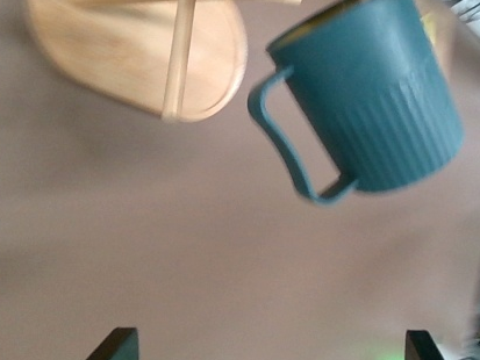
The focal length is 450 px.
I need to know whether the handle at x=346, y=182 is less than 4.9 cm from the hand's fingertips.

No.

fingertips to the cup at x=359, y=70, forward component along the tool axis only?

The cup at x=359, y=70 is 0.056 m ahead.

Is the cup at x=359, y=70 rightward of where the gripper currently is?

Yes.

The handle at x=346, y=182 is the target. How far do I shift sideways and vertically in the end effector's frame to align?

Go 0.035 m to the right and 0.046 m up.

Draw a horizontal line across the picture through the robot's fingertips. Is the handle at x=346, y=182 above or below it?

In the picture, the handle at x=346, y=182 is above the robot's fingertips.

